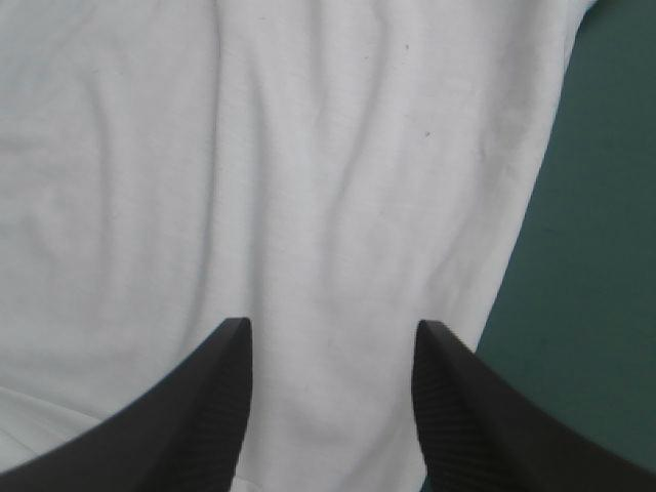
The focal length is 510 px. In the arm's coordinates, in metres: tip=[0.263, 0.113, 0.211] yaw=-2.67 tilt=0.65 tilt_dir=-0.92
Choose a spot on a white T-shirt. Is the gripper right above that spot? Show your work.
White T-shirt: pixel (313, 169)
Going straight down, the gripper lands at: (362, 360)
Gap right in the image ~ -0.025 m
Gap up in the image ~ 0.096 m
Image right, in the arm's axes = (cos(yaw), sin(yaw)) = (cos(-2.67), sin(-2.67)) = (-0.891, -0.454)
Image up, in the arm's axes = (-sin(yaw), cos(yaw)) = (0.454, -0.891)
Move = gap right * image right + gap up * image up = -0.025 * (-0.891, -0.454) + 0.096 * (0.454, -0.891) = (0.066, -0.074) m
New position = tip + move = (0.263, 0.113) + (0.066, -0.074) = (0.329, 0.039) m
Length of the move = sqrt(0.066**2 + (-0.074)**2) = 0.099 m
Lined up (within 0.02 m)? 0.099 >= 0.02, so no
